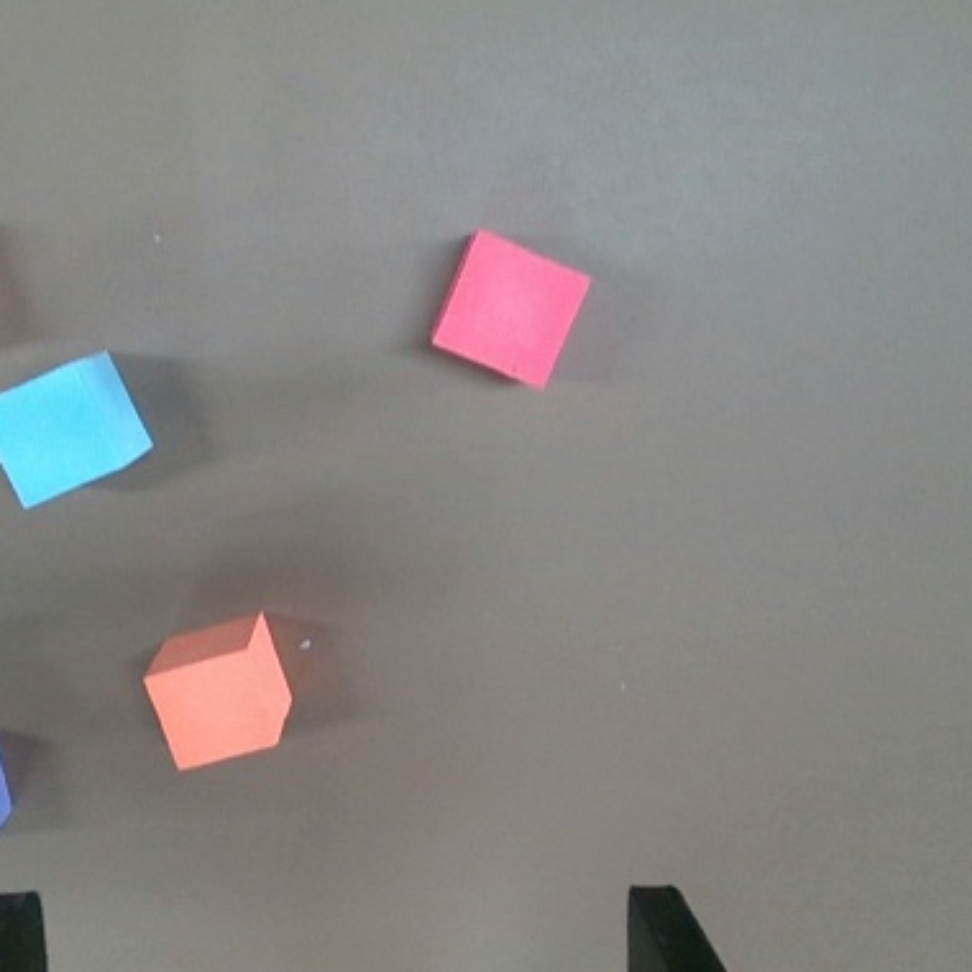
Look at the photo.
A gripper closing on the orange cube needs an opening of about 7 cm.
